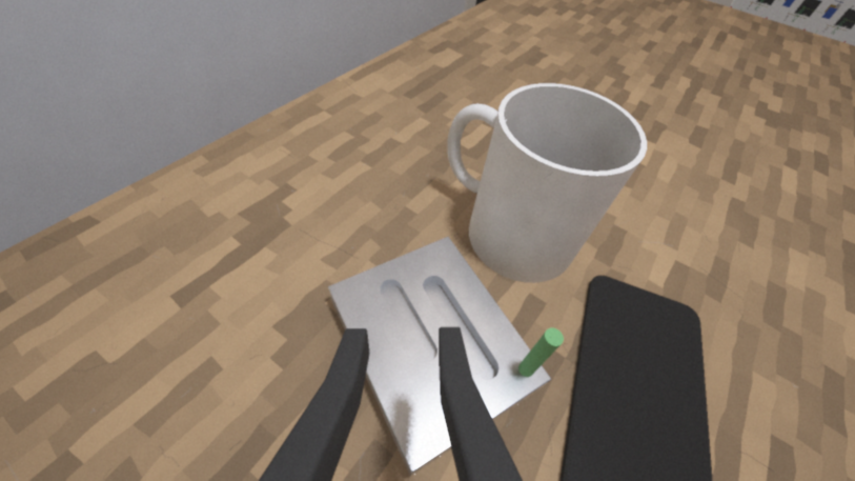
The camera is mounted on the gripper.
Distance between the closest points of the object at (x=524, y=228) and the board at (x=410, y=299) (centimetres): 2.0 cm
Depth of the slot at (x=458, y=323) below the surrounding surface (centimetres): 1.0 cm
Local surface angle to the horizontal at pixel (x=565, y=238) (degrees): 90 deg
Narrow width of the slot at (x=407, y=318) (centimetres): 1.4 cm
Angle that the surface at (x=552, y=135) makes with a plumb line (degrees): 0 deg
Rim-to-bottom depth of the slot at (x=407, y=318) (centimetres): 0.6 cm
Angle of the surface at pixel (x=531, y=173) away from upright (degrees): 0 deg
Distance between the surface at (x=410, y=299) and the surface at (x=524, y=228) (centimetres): 8.4 cm
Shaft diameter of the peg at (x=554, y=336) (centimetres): 0.9 cm
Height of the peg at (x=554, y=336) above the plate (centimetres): 4.8 cm
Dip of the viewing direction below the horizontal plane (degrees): 53 deg
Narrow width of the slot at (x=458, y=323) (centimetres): 1.5 cm
